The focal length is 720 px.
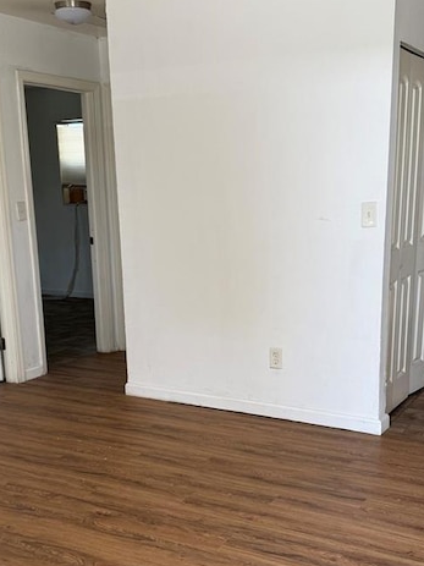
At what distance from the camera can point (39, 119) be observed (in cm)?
861

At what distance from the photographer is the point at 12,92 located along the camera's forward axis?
5.11m

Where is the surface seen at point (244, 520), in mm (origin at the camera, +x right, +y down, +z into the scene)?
(141, 1005, 2952)

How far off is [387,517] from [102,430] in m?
1.81

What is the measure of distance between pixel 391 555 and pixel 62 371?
3.40 metres

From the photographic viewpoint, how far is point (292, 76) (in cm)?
399

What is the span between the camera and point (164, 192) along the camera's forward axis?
4.51 metres

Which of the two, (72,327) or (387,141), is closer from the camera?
(387,141)

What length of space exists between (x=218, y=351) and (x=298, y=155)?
1265 mm

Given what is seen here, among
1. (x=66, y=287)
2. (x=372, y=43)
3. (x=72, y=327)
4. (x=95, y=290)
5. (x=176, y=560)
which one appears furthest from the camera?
(x=66, y=287)

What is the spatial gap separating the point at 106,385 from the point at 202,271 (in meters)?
1.23

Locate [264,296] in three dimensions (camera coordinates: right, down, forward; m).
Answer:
(0.31, 0.08, 4.24)

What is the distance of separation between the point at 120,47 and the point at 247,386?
7.21ft

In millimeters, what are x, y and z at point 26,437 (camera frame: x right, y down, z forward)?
(-1068, 885, 4040)

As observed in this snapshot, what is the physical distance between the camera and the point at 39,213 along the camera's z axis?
29.1 ft

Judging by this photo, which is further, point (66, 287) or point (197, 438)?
point (66, 287)

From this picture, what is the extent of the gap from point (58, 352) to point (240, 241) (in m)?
2.47

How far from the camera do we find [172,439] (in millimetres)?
3936

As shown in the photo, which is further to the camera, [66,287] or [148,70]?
[66,287]

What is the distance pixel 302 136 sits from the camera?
401 centimetres

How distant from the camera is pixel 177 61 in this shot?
4352 millimetres

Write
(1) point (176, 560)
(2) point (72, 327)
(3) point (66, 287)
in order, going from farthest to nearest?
(3) point (66, 287) > (2) point (72, 327) > (1) point (176, 560)

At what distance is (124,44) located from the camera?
4.52 meters
